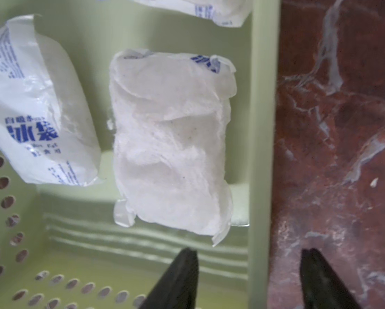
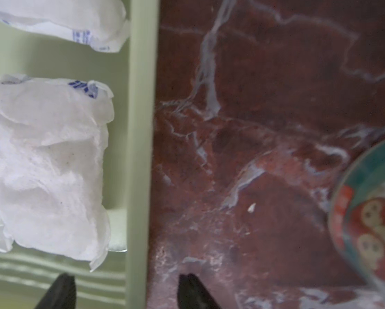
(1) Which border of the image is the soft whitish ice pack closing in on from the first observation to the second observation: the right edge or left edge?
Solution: left edge
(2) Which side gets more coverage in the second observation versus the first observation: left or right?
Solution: right
